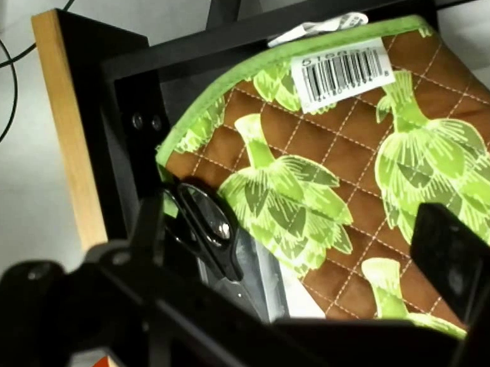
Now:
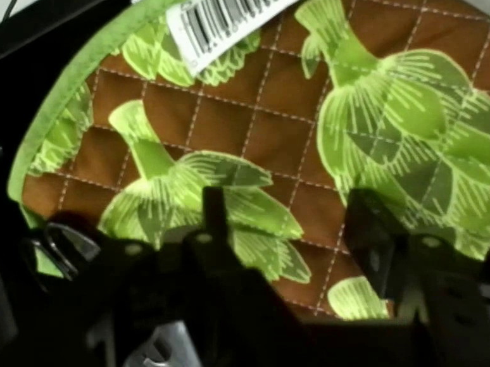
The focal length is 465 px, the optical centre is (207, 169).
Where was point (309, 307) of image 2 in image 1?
[347, 268]
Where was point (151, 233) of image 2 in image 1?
[252, 203]
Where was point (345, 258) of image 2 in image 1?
[379, 244]
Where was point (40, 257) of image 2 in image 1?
[168, 205]
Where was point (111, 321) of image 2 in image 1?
on the gripper
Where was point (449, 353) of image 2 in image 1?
on the gripper
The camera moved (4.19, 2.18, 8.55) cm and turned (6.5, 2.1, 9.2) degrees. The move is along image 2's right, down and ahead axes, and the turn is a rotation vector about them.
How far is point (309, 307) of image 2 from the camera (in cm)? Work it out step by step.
In image 1: (347, 268)
Lens distortion: small
With the camera's turn undone = (347, 268) rotated by (-6.5, -2.1, -9.2) degrees = (351, 300)
Parallax in x = 351 - 309 = 42 px
Pixels from centre = 351 - 207 = 144 px
Depth = (focal length * move right - pixels from centre * move ahead) / parallax = (465 * 4.19 - 144 * 8.55) / 42 = (1948.35 - 1231.2) / 42 = 717.15 / 42 = 17.1 cm
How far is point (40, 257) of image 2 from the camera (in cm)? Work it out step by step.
In image 1: (168, 205)
Lens distortion: small
With the camera's turn undone = (168, 205) rotated by (-6.5, -2.1, -9.2) degrees = (161, 266)
Parallax in x = 161 - 40 = 121 px
Pixels from centre = 161 - 207 = -46 px
Depth = (focal length * move right - pixels from centre * move ahead) / parallax = (465 * 4.19 - (-46) * 8.55) / 121 = (1948.35 - (-393.3)) / 121 = 2341.65 / 121 = 19.4 cm
